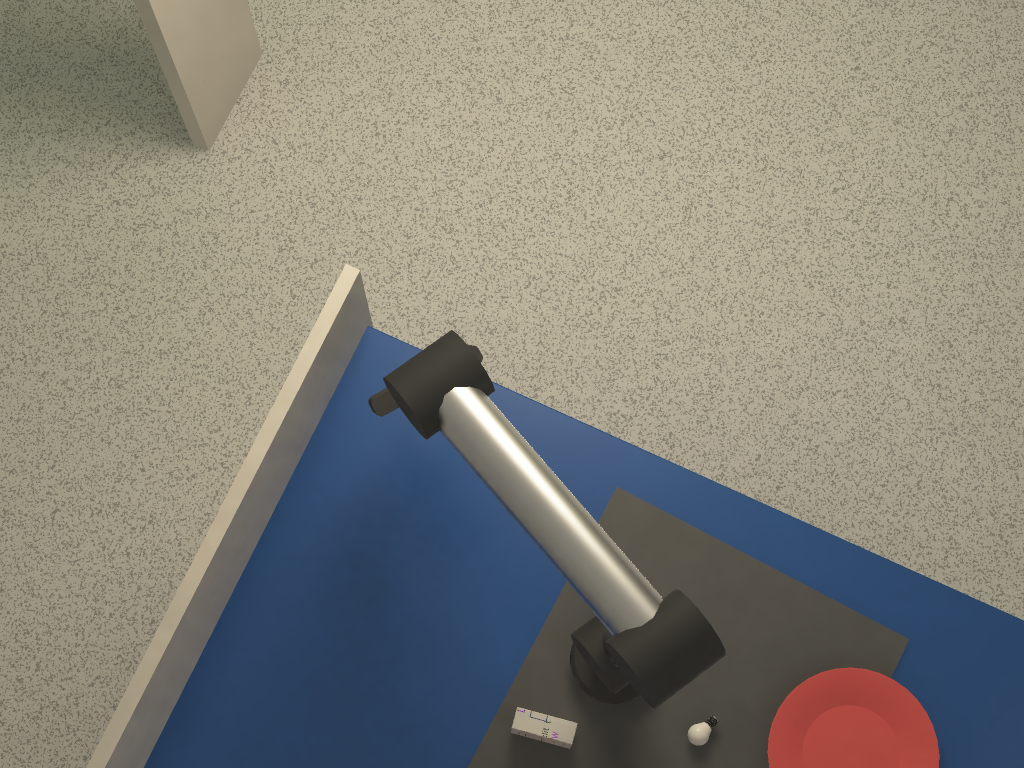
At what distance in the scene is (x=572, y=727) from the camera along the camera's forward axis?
7.454 ft

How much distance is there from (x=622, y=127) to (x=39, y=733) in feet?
4.78

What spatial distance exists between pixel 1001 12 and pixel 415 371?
1.77 metres

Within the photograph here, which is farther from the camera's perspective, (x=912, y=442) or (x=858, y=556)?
(x=912, y=442)

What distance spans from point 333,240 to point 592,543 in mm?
1376

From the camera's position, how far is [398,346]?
248.4cm

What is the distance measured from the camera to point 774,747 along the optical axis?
7.630ft

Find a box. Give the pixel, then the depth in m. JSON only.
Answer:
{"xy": [543, 727], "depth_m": 2.272}

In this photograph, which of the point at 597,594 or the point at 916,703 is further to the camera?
the point at 916,703

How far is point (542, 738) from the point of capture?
229.7 centimetres

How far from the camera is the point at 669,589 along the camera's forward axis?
2396 millimetres

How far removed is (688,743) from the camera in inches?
92.27

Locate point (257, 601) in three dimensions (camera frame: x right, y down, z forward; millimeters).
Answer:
(-336, 288, 2391)

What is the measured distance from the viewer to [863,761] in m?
2.33

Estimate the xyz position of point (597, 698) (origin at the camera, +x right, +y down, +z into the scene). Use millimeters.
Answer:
(110, 406, 2333)

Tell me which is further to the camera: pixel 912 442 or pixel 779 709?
pixel 912 442

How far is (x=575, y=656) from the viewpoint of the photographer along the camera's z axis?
233.7 cm

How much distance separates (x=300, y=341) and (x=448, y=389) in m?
1.16
